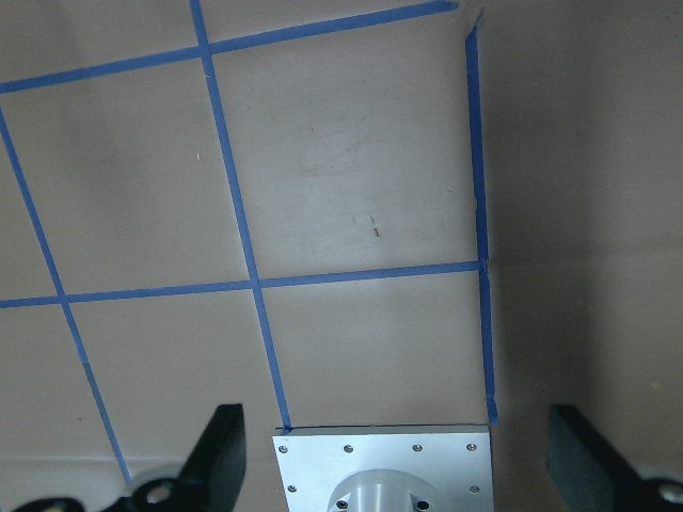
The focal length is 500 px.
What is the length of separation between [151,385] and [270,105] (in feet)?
1.223

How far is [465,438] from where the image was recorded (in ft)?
1.808

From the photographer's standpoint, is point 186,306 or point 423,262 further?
point 186,306

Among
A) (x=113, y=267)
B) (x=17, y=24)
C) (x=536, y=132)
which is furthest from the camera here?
(x=113, y=267)

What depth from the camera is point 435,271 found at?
50.4cm

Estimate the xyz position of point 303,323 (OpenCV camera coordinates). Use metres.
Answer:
(-0.052, 0.075, 0.548)

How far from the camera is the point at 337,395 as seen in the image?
57.4cm

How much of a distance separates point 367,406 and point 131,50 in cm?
44.4

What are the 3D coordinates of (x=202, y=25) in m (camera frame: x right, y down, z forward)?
(-0.135, -0.211, 0.454)

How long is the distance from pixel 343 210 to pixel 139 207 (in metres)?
0.219

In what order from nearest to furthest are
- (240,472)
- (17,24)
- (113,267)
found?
(240,472) < (17,24) < (113,267)

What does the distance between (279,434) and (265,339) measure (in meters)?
0.124

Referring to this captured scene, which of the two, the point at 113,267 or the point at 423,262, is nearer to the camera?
the point at 423,262

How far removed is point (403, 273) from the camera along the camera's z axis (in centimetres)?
51.0

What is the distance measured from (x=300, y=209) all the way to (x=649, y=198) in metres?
0.325

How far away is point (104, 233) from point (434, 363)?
0.388m

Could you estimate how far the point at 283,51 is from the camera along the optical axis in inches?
17.81

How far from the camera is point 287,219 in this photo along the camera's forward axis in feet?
1.667

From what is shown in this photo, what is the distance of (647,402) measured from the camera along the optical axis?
0.519m

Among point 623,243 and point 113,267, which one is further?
point 113,267

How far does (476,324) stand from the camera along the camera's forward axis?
1.698ft

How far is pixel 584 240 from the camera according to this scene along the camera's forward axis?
1.545 ft

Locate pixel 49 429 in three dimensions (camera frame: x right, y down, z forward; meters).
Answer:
(-0.402, 0.232, 0.662)
